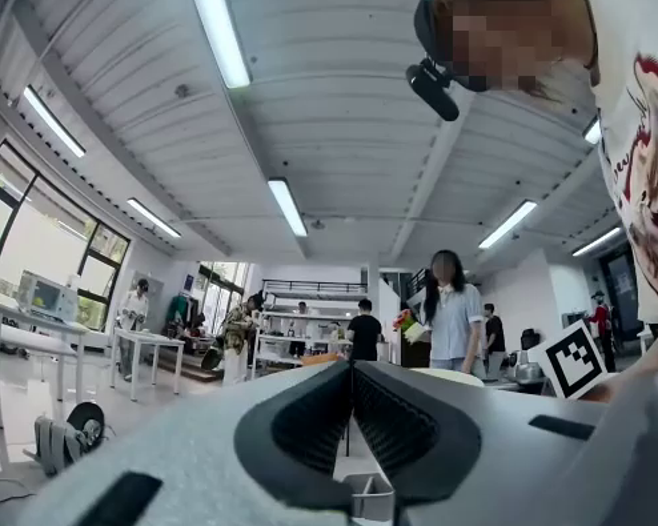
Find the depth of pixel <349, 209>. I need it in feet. 10.0
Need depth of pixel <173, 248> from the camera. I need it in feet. 15.5
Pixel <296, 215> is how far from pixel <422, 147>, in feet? 5.8
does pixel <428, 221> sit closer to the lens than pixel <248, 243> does Yes
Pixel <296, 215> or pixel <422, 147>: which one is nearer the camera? pixel <422, 147>
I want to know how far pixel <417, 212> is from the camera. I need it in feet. 8.8
